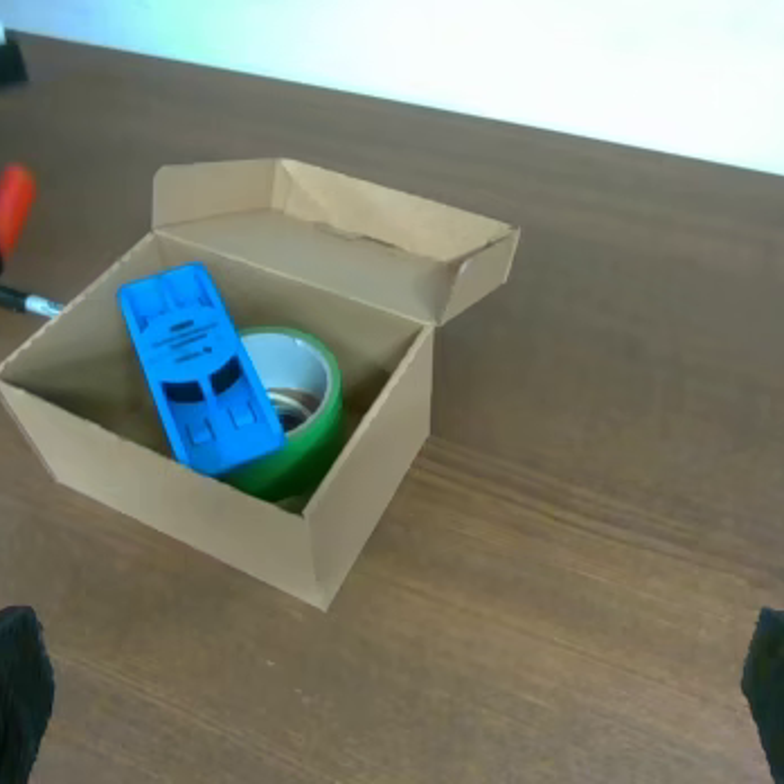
[request] right of the claw: the blue case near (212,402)? Answer yes or no.
[reply] No.
[request] Along the gripper's pointing direction, would the green tape roll lie beyond a 40 cm advance? Answer yes or no.
[reply] No.
[request] Looking at the image, how far left or right of the fingertips is the green tape roll in centimeters? Leave out the unit. Positive means right.
[reply] -6.4
